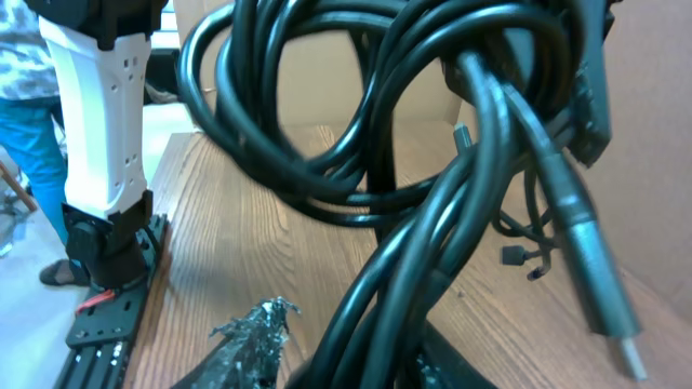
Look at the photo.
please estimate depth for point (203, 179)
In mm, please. It's about 753mm away.
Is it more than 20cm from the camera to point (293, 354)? Yes
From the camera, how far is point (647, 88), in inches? I'd estimate 21in.
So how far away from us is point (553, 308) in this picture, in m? Its depth is about 0.51m.
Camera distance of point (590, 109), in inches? Depth: 4in.
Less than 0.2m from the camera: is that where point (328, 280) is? No
